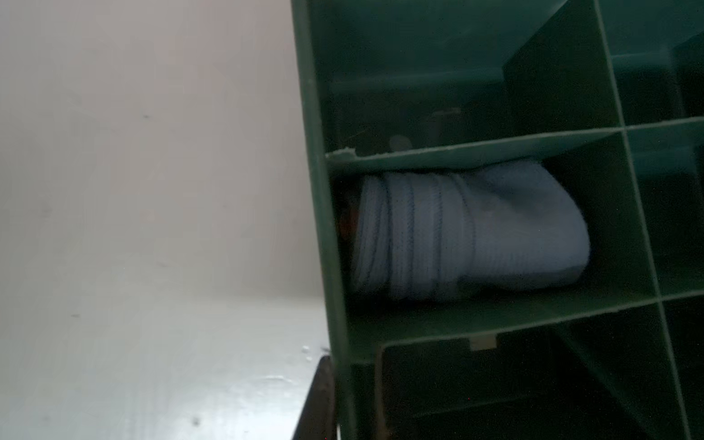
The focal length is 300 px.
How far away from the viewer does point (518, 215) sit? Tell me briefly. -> It's about 5.2 inches away.
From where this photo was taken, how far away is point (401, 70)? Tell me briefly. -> Somewhere near 6.6 inches.
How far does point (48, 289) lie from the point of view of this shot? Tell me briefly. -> 6.4 inches from the camera.
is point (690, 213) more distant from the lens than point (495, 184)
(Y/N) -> Y
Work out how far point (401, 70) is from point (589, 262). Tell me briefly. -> It's about 5.2 inches.
